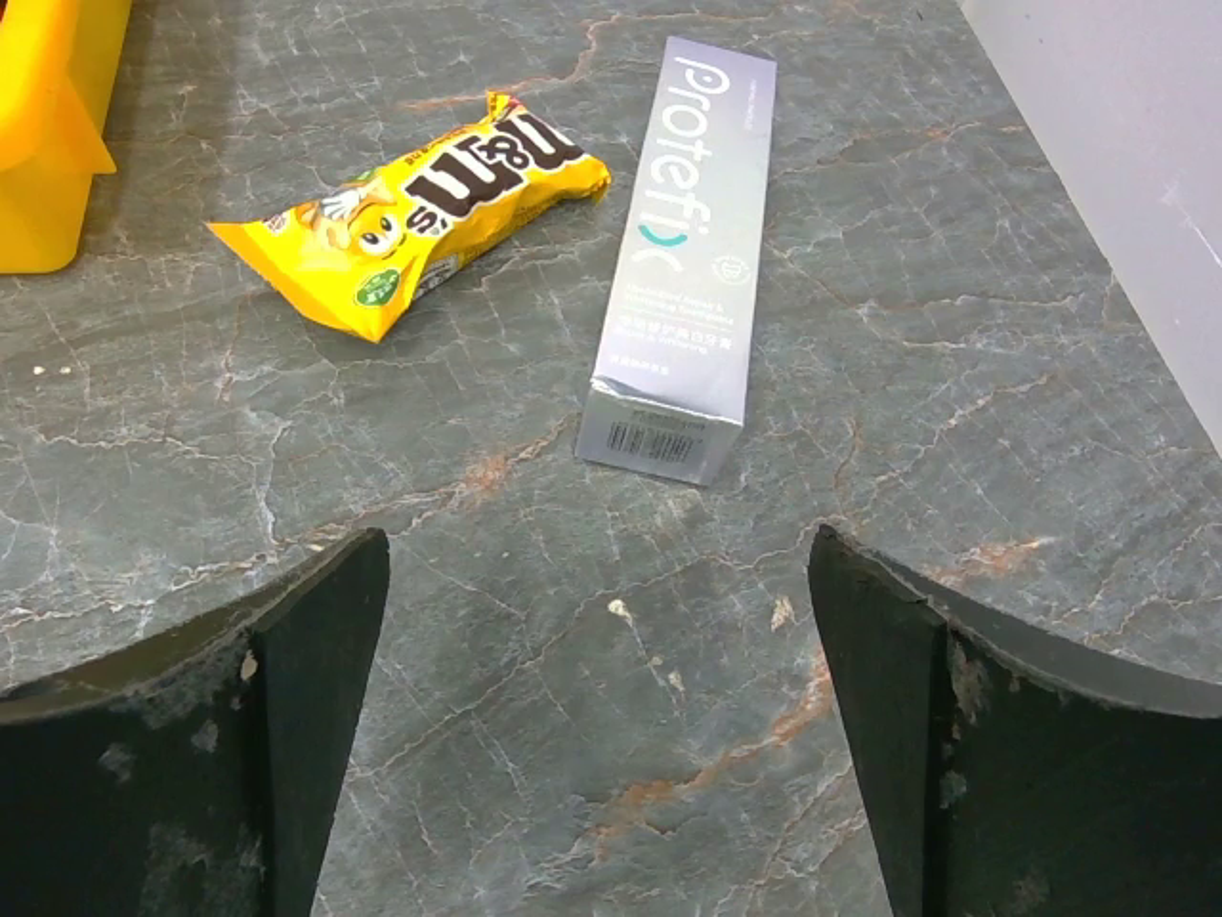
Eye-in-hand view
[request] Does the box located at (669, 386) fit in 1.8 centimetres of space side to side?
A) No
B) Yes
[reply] A
